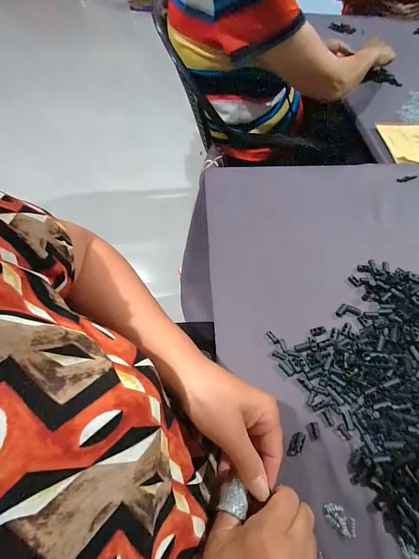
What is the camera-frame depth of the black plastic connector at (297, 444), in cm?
30.2
